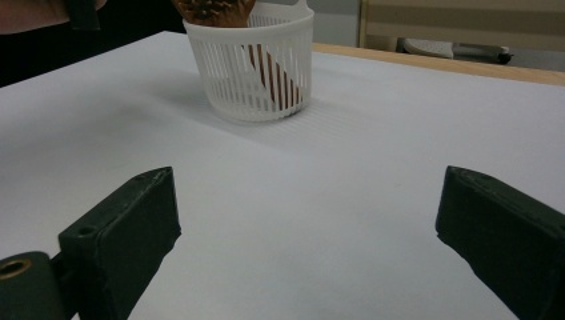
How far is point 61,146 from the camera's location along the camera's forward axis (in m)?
0.308

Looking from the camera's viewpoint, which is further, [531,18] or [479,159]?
[531,18]

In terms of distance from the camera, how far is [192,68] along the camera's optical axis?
45.3 cm

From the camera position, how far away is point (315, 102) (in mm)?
334

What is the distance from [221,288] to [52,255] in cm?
12.7

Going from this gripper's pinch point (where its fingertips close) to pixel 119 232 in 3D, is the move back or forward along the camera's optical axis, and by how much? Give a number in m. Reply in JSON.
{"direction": "back", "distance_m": 0.048}

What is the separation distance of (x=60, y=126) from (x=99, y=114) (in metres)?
0.043

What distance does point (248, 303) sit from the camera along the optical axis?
6.33 inches

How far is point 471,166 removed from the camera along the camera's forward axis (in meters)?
0.230

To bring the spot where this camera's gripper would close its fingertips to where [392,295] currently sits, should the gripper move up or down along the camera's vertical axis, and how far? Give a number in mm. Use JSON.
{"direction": "down", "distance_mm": 65}

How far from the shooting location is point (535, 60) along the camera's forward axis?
157.6 cm

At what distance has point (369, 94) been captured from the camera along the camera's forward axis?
13.32 inches

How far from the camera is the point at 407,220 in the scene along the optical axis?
19.5cm

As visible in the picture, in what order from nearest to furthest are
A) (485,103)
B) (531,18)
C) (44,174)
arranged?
(44,174) < (485,103) < (531,18)

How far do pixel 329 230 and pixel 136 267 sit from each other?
0.143m

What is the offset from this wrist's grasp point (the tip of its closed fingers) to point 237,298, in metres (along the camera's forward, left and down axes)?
(0.051, 0.034, 0.070)

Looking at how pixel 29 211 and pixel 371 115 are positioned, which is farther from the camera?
pixel 371 115

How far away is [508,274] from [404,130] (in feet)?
0.733

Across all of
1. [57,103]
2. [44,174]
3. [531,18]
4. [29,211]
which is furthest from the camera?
[531,18]

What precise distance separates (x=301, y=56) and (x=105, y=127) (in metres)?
0.238

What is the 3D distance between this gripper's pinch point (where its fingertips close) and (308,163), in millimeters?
139

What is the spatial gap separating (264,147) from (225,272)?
0.422ft

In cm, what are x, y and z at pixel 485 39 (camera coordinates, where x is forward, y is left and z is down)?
(115.7, -82.5, -49.0)

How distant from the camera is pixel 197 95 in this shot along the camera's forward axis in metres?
0.377

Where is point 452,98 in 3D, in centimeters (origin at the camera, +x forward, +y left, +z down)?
(31.6, -18.8, -6.9)

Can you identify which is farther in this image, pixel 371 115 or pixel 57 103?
pixel 57 103

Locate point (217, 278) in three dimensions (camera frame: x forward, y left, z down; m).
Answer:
(0.174, 0.038, 0.071)
